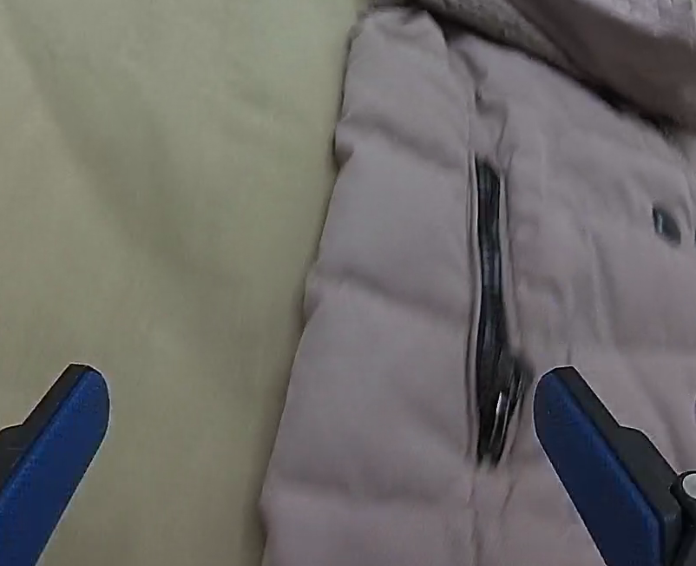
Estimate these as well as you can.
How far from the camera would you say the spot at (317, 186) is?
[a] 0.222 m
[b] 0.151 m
a
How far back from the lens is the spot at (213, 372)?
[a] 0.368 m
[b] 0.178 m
b
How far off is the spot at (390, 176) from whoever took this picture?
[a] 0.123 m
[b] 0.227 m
b
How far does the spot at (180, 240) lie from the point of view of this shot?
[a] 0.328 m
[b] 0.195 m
b
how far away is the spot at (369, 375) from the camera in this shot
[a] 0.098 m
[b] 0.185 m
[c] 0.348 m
b
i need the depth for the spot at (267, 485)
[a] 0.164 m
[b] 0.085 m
a
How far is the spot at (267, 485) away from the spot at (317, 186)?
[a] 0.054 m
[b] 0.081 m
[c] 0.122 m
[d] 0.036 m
c
